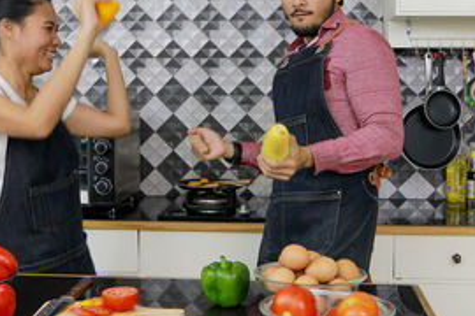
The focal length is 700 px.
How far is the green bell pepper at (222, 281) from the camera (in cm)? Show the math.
Endpoints: (223, 255), (223, 308)
Actual size ~ 9.9 cm
Size in the image = 308 - 255 = 53 px
Depth = focal length * actual size / size in the image = 700 * 9.9 / 53 = 130.8 cm
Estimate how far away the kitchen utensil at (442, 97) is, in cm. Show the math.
Endpoints: (425, 56), (454, 125)
Actual size ~ 32.3 cm
Size in the image = sqrt((454 - 425)**2 + (125 - 56)**2) = 75 px
Depth = focal length * actual size / size in the image = 700 * 32.3 / 75 = 301.5 cm
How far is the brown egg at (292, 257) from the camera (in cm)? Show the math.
Endpoints: (278, 258), (311, 258)
Actual size ~ 6.3 cm
Size in the image = 311 - 278 = 33 px
Depth = focal length * actual size / size in the image = 700 * 6.3 / 33 = 133.6 cm
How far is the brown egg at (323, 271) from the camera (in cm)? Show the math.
Endpoints: (304, 270), (337, 270)
Actual size ~ 6.1 cm
Size in the image = 337 - 304 = 33 px
Depth = focal length * actual size / size in the image = 700 * 6.1 / 33 = 129.4 cm
